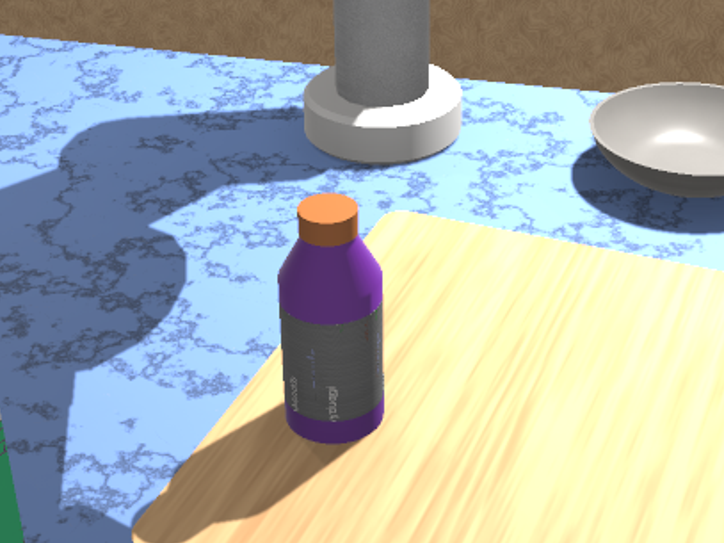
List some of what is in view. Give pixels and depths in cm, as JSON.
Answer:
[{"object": "bowl", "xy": [694, 137], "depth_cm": 101.4}, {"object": "bottle", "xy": [331, 324], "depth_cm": 70.1}]

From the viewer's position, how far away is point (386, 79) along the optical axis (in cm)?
99.1

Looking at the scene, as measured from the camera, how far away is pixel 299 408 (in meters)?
0.737

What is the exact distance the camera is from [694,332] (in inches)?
32.38

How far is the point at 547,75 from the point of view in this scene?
3.847 ft

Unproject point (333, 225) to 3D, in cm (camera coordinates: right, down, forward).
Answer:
(-1.4, -2.2, 68.5)

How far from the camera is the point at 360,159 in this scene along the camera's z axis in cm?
100.0

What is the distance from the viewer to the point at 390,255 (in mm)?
899

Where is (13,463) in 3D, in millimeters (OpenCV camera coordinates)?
(-181, 99, 732)

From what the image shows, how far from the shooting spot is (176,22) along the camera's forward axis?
1240 millimetres

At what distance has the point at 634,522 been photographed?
2.258 feet
